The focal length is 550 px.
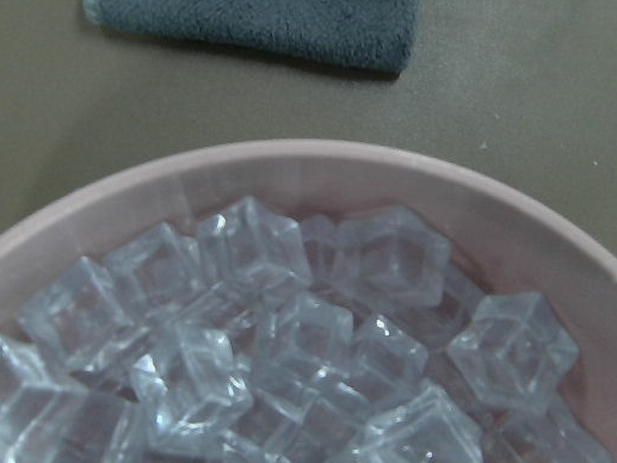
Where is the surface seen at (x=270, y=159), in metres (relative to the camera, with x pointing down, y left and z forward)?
(-0.015, 0.008, 0.114)

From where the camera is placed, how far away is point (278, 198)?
0.142m

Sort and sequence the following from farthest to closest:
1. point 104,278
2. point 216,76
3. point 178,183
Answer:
1. point 216,76
2. point 104,278
3. point 178,183

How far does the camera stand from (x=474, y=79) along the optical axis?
0.221 meters

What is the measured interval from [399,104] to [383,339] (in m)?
0.101

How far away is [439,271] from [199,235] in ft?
0.211

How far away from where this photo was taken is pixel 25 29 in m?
0.206

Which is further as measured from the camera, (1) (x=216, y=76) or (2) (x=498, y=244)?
(1) (x=216, y=76)

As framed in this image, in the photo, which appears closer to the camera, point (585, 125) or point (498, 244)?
point (498, 244)

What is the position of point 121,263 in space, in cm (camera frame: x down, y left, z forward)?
(0.8, 4.8, 14.1)

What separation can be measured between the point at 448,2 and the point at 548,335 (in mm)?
142

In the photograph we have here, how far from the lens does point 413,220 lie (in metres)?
0.143

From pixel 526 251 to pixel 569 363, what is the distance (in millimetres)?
39

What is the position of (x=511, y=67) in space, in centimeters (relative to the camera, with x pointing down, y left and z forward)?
(-6.7, -8.3, 22.3)

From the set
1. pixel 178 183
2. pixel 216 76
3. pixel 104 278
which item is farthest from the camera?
pixel 216 76

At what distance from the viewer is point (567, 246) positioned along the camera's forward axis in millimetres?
119

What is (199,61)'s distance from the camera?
0.211 m

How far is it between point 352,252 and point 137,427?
0.241 feet

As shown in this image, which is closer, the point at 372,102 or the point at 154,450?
the point at 154,450

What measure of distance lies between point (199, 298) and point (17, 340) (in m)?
0.045

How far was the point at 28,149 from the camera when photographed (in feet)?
0.671

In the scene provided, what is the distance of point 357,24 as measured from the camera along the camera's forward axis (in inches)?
8.00

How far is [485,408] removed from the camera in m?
0.161
